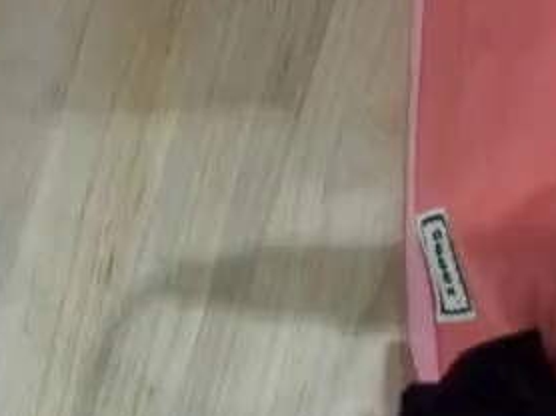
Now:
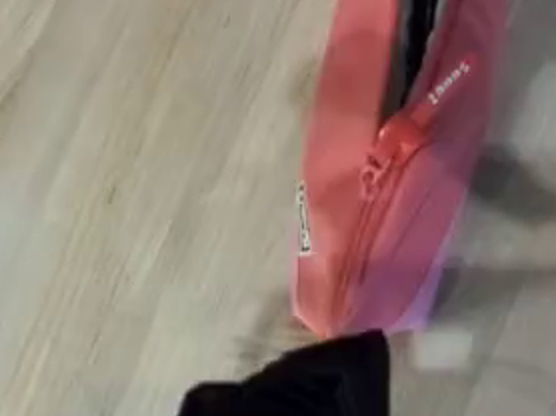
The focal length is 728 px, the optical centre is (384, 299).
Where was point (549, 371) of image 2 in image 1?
out of view
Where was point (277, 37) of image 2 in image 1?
[325, 2]
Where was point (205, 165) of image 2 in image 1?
[245, 205]
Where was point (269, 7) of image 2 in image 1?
out of view
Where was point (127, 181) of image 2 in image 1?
[129, 244]
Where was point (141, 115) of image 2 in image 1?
[136, 142]
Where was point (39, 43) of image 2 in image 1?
out of view
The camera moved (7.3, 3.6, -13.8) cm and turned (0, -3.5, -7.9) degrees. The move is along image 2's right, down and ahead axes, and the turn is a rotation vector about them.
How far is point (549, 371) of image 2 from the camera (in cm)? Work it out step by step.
Same point in image 1: out of view, so can't triangulate
Depth ≈ 39.9 cm
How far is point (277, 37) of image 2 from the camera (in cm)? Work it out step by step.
Same point in image 1: (325, 2)
Lens distortion: small
Without the rotation = (325, 2) rotated by (0, 3.5, 7.9) degrees = (411, 0)
Shift in x = 411 - 277 = 134 px
Pixels from centre = 411 - 384 = 27 px
Depth = (focal length × move right - pixels from centre × move ahead) / shift = (728 × 7.3 - 27 × (-13.8)) / 134 = (5314.4 - (-372.6)) / 134 = 5687 / 134 = 42.4 cm
